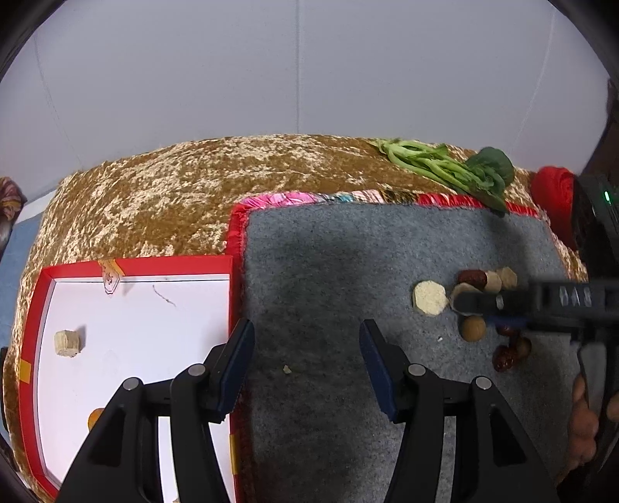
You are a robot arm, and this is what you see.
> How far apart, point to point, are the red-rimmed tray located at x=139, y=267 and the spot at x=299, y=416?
It's about 164 millimeters.
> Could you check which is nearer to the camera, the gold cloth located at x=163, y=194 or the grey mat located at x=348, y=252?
The grey mat is closer.
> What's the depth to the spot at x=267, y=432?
The depth is 120 millimeters.
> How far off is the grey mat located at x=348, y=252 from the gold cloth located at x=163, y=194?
Around 204 millimeters.
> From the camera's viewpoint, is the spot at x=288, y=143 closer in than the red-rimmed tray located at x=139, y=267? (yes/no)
No
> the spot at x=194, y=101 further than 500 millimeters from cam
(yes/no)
No
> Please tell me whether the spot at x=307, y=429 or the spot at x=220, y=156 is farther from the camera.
Looks like the spot at x=220, y=156.
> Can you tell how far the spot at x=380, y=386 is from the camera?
Depth: 77 millimeters.
